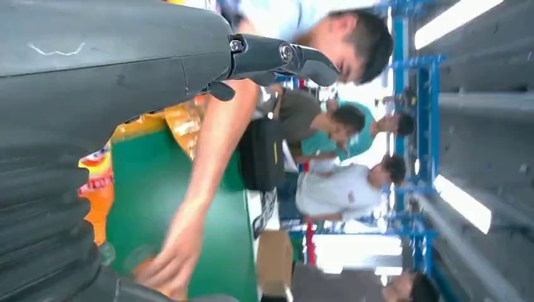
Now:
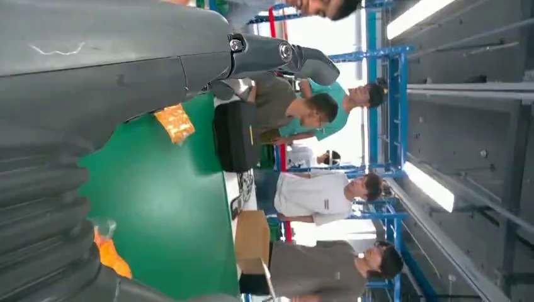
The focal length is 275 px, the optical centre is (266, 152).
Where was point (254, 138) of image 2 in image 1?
[278, 154]
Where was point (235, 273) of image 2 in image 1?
[256, 294]
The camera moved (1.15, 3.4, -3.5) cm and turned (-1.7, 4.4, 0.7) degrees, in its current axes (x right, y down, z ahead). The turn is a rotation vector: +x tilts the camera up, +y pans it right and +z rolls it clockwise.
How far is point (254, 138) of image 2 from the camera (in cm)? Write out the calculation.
Match in image 1: (278, 154)
Lens distortion: small
With the camera's turn undone = (278, 154) rotated by (1.7, -4.4, -0.7) degrees = (257, 146)
Shift in y = 146 - 138 = 8 px, too small to triangulate
Depth by eye ~ 104.1 cm
